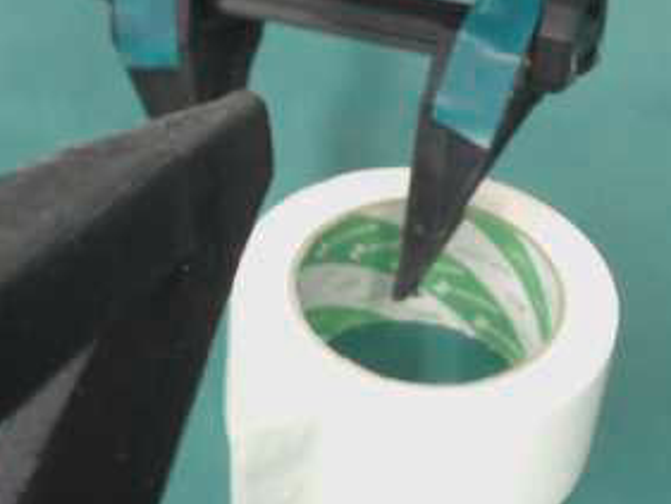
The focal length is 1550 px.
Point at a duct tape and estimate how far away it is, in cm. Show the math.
Pixel: (373, 464)
Endpoints: (228, 378), (610, 358)
Apparent span = √((610 − 228)² + (378 − 358)²) = 383 px
Actual span ≈ 9.9 cm
Distance = focal length × actual span / apparent span = 1550 × 9.9 / 383 = 40.1 cm
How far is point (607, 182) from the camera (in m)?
0.564
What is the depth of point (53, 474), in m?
0.121
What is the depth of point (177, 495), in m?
0.421
